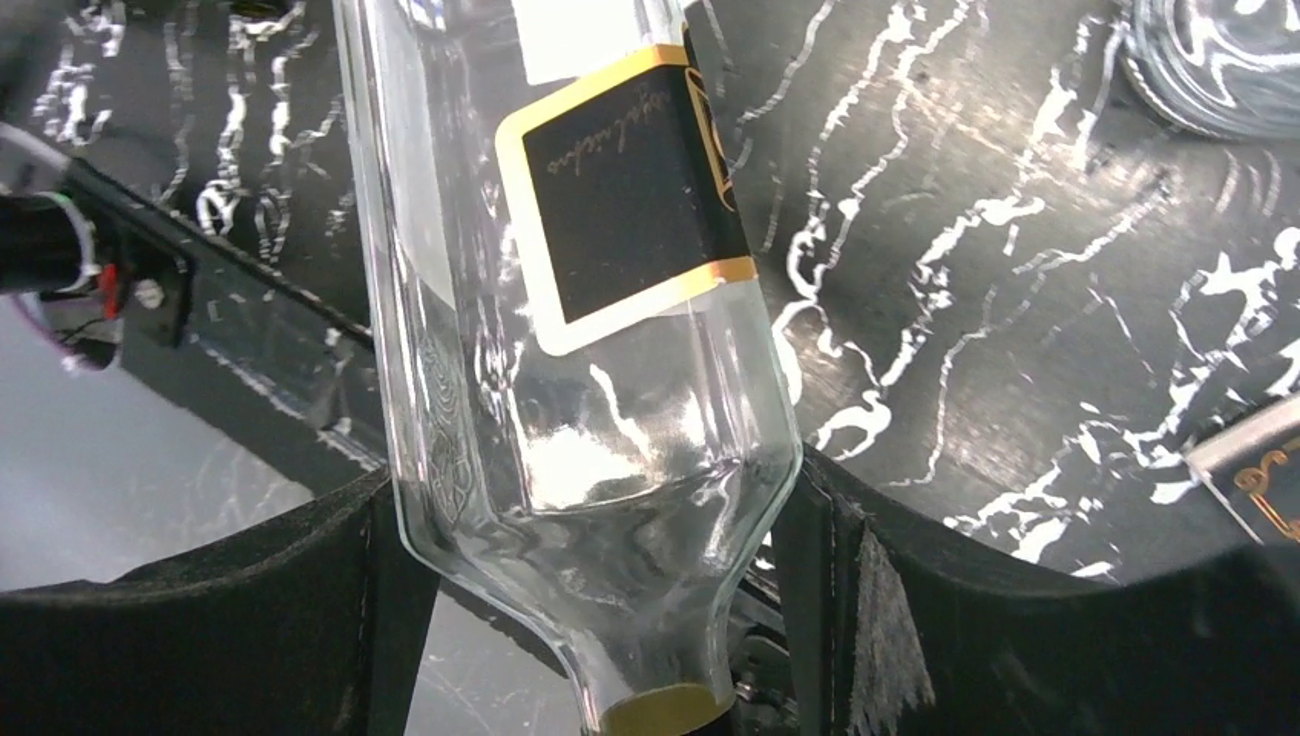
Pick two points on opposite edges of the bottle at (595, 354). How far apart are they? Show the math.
Real span ≈ 6.9 cm
Edges: (382, 383), (768, 332)
Apparent span = sqrt((768 - 382)^2 + (383 - 332)^2) = 389 px
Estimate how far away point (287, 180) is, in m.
0.381
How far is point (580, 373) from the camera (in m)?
0.107
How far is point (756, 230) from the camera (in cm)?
29.4
